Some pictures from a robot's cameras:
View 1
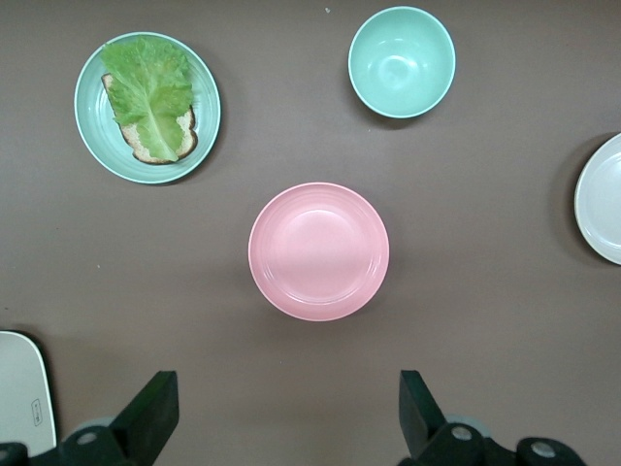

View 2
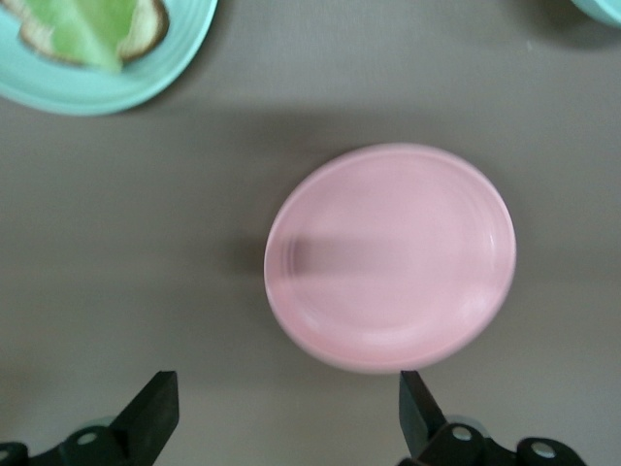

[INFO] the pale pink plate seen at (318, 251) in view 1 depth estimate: 55.2 cm.
